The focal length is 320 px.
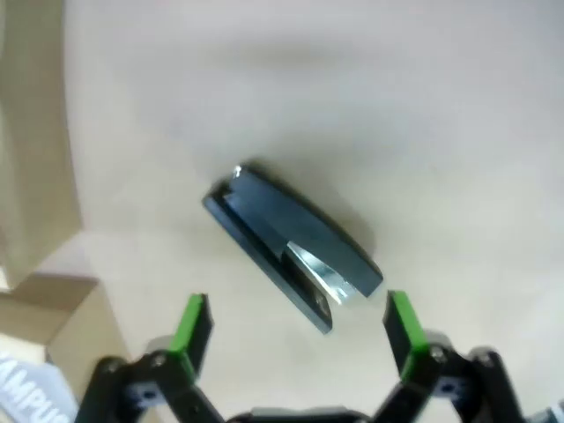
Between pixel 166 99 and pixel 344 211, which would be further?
pixel 344 211

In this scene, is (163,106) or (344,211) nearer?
(163,106)

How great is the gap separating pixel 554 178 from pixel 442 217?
0.117 m

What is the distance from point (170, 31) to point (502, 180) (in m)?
0.246

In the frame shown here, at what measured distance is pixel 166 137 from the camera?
18.4 centimetres

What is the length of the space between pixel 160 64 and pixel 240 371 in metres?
0.248

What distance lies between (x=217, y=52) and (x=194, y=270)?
0.478 feet

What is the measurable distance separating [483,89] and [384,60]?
0.241 feet

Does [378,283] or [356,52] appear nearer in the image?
[356,52]

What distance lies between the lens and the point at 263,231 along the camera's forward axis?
0.180m

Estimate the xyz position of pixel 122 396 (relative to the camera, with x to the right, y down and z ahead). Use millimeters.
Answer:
(-51, 57, 82)

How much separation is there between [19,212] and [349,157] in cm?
20.1

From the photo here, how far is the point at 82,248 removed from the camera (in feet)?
0.700

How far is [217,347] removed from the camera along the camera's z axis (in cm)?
24.6

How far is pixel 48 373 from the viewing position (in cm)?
22.8

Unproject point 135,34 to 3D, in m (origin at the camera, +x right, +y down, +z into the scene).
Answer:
(-0.091, -0.113, 0.159)

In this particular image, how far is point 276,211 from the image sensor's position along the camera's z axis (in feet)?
0.568

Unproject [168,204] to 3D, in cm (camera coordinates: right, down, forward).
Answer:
(-7.5, -0.9, 20.0)

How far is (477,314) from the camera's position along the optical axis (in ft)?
0.775

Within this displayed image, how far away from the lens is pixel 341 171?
0.192 metres

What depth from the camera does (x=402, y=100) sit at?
0.176 m
